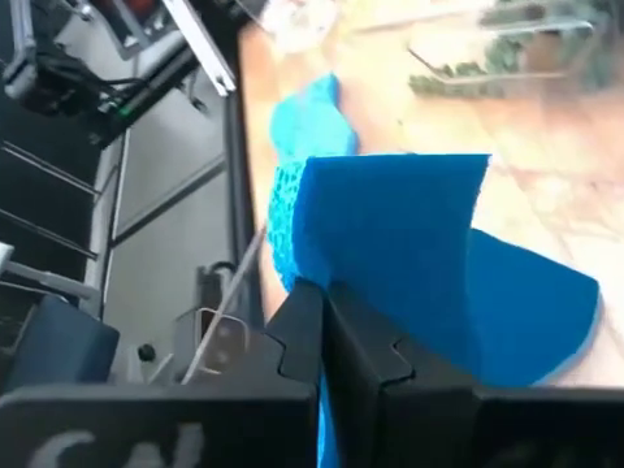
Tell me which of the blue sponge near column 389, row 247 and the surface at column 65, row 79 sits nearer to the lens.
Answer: blue sponge near column 389, row 247
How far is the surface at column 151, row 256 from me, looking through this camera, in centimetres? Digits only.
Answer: 202.9
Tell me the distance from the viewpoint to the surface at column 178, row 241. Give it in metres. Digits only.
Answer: 1.947
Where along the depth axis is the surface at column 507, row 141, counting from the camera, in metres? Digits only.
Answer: 0.263
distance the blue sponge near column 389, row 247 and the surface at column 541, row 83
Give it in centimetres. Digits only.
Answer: 21.6
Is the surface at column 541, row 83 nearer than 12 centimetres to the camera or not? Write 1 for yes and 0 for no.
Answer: 0
